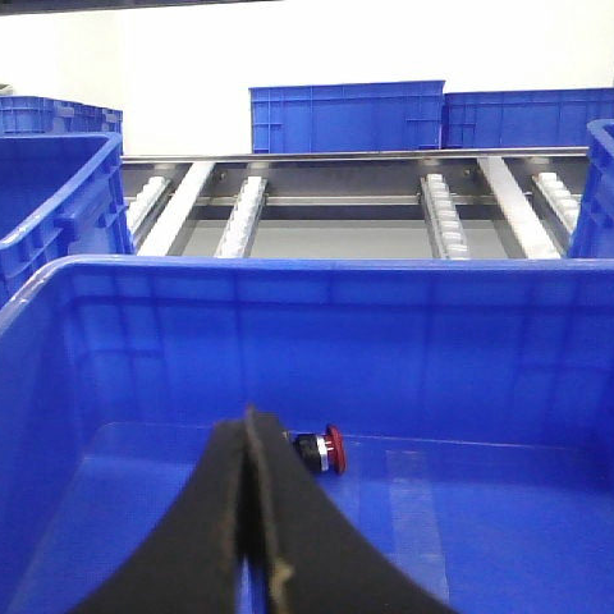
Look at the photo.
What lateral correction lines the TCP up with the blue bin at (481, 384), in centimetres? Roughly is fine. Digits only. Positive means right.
18

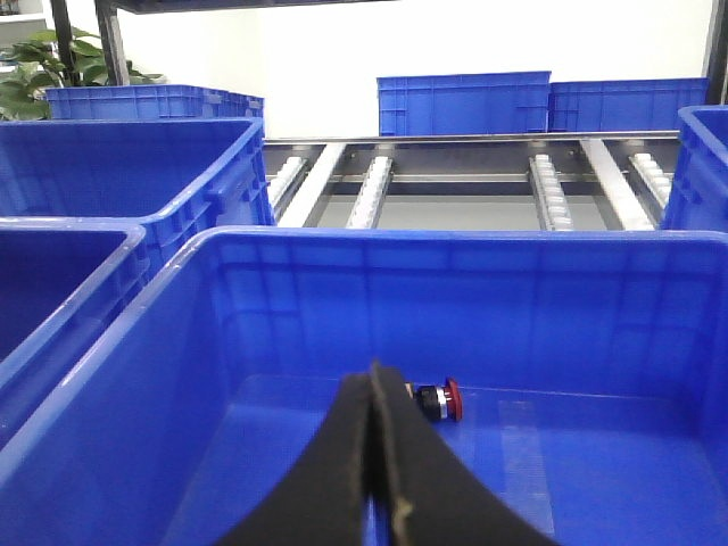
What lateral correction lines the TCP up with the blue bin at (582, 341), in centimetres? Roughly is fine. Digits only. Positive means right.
18

